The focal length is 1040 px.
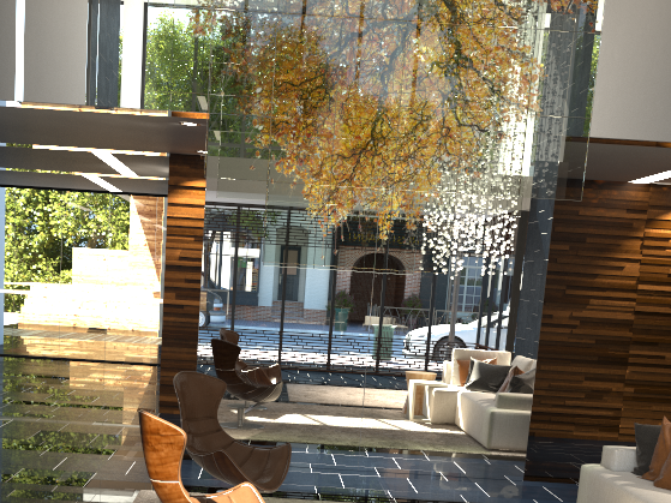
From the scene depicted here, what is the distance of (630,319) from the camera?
1176cm

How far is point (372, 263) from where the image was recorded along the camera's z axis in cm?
773

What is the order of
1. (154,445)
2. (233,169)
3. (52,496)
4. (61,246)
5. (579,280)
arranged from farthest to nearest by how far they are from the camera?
(61,246) → (579,280) → (233,169) → (52,496) → (154,445)

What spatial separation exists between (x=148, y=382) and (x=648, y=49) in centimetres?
838

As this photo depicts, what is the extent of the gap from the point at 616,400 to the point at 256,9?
638 centimetres

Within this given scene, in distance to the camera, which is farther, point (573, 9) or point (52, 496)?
point (573, 9)

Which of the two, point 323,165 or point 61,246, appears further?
point 61,246

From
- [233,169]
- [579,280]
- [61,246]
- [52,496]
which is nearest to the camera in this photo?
[52,496]

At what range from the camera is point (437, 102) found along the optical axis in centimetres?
779

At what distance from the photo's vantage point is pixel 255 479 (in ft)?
20.7

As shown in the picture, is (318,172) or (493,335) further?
(493,335)

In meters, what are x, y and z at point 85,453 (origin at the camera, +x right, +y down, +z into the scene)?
(-2.10, 1.67, 8.50)

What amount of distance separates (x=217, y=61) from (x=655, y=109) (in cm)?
354

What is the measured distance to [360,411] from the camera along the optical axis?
339 inches

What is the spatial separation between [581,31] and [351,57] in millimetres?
1610

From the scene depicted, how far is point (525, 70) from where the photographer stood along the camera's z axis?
7.84 metres

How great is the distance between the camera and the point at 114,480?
742 cm

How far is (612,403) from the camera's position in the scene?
38.4ft

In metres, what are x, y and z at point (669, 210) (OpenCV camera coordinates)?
(3.58, -0.38, 11.82)

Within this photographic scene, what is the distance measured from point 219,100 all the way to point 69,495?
9.77 ft

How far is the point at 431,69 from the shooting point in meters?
7.79

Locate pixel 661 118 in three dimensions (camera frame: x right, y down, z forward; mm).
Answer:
(2564, -994, 8832)

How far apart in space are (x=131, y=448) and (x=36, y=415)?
2.05m
